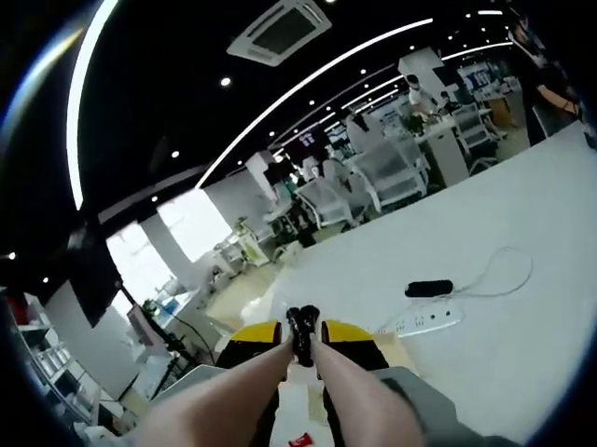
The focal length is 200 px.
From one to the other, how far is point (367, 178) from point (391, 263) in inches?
48.31

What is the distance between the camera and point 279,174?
3.802 m

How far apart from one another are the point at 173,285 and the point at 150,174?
251.3 centimetres

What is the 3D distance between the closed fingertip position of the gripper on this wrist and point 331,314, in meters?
0.426

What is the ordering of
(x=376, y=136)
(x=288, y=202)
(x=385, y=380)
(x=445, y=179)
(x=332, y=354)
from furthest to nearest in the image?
(x=288, y=202) > (x=445, y=179) > (x=376, y=136) > (x=332, y=354) > (x=385, y=380)

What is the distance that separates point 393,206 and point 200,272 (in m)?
4.512

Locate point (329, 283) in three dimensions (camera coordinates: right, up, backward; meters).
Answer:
(0.096, -0.180, -0.654)

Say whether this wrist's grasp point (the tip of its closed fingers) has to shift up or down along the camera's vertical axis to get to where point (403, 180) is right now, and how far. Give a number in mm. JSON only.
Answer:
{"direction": "up", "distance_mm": 480}

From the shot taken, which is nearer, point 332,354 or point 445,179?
point 332,354

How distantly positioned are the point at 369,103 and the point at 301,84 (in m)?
2.915

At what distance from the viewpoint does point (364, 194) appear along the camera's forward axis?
2015mm

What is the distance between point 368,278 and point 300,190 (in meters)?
1.639

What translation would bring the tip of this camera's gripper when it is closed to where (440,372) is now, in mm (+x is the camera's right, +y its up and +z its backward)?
(211, -172, -65)

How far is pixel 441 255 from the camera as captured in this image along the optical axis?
1.372 feet

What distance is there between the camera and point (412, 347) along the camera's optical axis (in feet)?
0.901

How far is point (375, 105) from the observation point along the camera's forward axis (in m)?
4.636

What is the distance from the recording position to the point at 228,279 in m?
4.381

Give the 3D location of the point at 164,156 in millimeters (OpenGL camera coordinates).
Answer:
(-2582, 1400, -2874)

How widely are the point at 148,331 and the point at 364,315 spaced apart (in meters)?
0.797

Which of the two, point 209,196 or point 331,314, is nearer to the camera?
point 331,314

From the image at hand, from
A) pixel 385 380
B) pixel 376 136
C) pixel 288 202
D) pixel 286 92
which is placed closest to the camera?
pixel 385 380

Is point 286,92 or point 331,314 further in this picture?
point 286,92

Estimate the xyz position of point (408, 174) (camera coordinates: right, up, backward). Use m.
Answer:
(0.874, 0.464, -1.408)

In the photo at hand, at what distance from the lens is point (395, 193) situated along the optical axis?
5.104 ft

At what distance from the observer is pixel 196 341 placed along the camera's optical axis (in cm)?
181.5

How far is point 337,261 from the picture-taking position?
761 millimetres

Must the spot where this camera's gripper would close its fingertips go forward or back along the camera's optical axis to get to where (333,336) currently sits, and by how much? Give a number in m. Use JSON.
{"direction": "back", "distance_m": 0.043}
